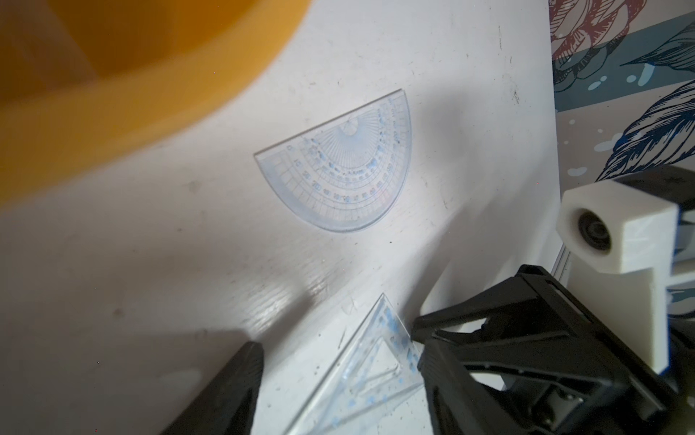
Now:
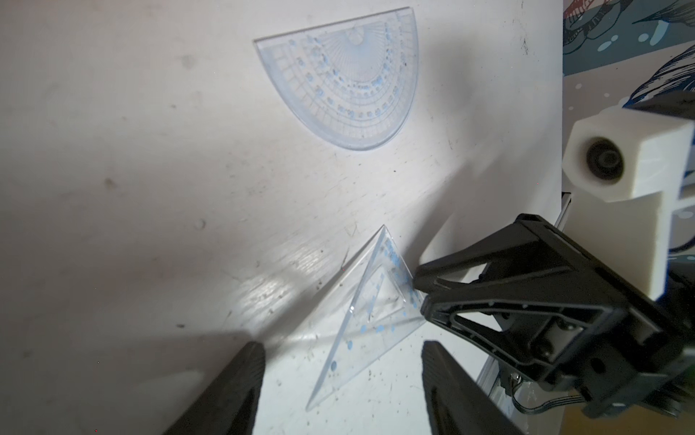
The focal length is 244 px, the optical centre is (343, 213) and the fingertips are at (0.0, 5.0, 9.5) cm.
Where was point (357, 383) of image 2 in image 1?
out of view
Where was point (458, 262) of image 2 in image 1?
[455, 316]
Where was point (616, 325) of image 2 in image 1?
[618, 398]
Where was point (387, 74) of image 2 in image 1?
[381, 155]
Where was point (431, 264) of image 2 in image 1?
[429, 317]
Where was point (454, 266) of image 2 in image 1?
[451, 320]
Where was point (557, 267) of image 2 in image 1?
[555, 331]
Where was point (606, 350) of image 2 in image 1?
[608, 423]
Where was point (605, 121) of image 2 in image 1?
[592, 195]
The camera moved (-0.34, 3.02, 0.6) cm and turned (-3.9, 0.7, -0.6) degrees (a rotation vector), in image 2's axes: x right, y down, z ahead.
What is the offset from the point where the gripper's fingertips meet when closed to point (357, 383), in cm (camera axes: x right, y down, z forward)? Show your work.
Match in image 1: out of view, so can't triangulate
Estimated depth ≈ 13.7 cm
Right of the camera ≈ 0.8 cm
Down from the camera ≈ 9.0 cm
From the fingertips = (right, down, depth) − fingertips = (0.8, 9.0, 13.7) − (0.0, 5.0, 9.5) = (0.8, 4.0, 4.2) cm
Between the fingers? no
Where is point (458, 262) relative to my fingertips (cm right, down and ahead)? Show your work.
Match in image 1: (455, 316)
Lens distortion: small, but non-square pixels can throw off triangulation
Estimated depth ≈ 15.4 cm
Right of the camera ≈ 7.2 cm
Down from the camera ≈ 2.9 cm
From the fingertips = (right, down, depth) − fingertips = (7.2, 2.9, 15.4) − (0.0, 5.0, 9.5) = (7.2, -2.1, 5.9) cm
Between the fingers? no
